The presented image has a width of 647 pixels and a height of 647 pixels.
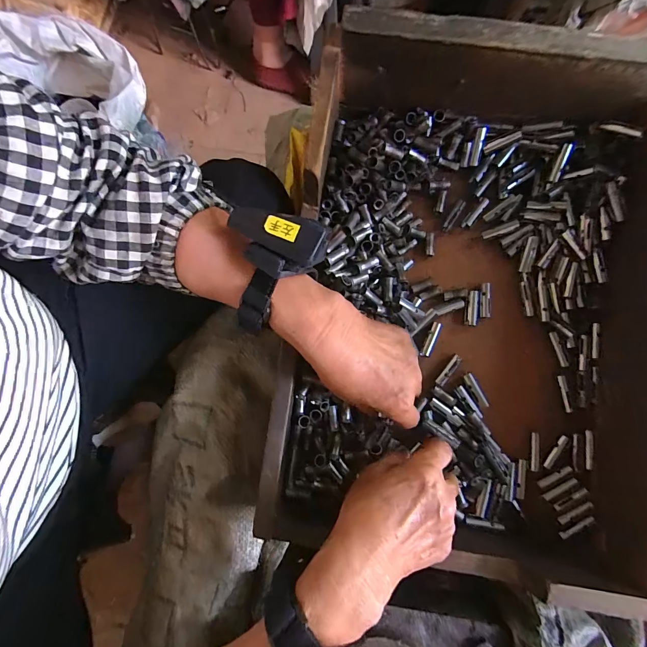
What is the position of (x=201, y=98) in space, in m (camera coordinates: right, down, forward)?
(-0.348, -0.642, 0.974)

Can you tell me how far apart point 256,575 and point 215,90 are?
1120 mm

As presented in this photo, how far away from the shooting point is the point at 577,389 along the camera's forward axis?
34.3 centimetres

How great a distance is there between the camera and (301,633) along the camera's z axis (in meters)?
0.209

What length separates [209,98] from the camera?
3.165ft

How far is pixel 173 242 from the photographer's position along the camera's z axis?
0.264 meters

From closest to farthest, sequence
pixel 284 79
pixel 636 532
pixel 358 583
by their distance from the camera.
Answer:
pixel 358 583
pixel 636 532
pixel 284 79

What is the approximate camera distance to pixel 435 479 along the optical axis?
26.1 centimetres

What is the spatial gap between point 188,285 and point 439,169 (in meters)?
0.295

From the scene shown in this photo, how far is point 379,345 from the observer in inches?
10.84

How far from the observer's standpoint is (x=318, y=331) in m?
0.257

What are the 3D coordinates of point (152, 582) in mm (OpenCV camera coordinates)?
(-165, 250, 331)

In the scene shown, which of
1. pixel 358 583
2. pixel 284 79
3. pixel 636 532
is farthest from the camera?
pixel 284 79

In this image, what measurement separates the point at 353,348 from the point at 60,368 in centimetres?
26.5

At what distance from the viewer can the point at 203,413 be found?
1.180ft

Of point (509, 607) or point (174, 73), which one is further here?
point (174, 73)

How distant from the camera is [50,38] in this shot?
0.611 metres

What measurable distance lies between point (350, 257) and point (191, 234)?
150 mm

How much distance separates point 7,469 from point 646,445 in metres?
0.540

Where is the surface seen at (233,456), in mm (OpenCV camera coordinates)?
(-92, 137, 350)

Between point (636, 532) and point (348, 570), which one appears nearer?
point (348, 570)

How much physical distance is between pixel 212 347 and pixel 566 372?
1.199 feet

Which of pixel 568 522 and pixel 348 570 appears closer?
pixel 348 570
